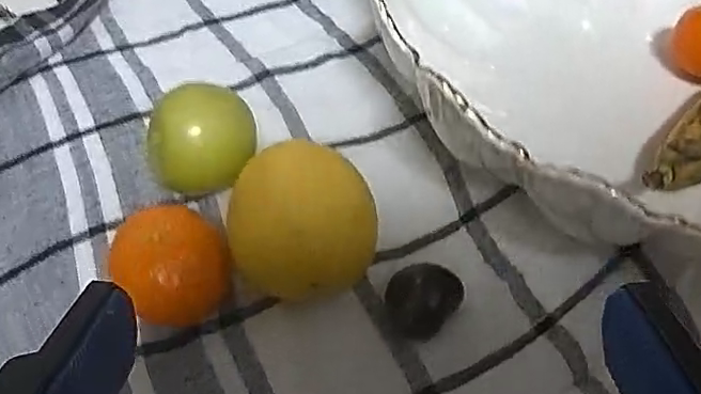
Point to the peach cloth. not in this picture
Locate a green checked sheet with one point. not in view
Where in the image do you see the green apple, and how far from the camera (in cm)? (201,136), 25.5 centimetres
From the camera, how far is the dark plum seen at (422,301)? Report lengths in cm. 22.6 centimetres
